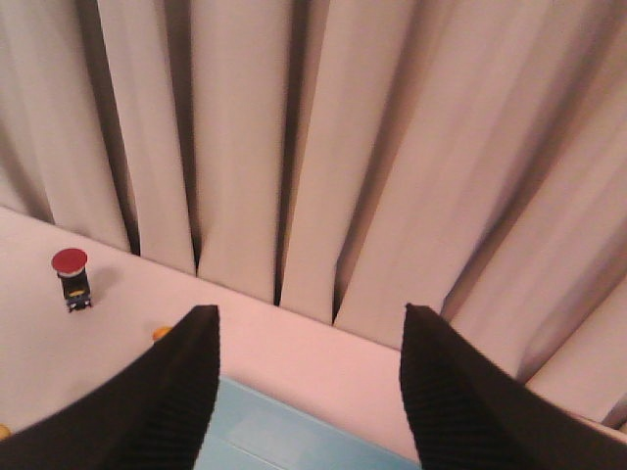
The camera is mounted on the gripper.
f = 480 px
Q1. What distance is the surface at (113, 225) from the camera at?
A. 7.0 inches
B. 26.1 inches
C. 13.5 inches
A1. B

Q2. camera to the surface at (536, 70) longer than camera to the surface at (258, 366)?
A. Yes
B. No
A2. B

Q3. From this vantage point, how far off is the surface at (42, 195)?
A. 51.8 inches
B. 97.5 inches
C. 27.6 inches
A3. C

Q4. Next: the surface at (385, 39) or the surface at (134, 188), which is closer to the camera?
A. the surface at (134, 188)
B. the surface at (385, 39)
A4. B

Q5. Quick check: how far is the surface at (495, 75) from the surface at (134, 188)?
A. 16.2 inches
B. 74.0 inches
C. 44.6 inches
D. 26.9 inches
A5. A

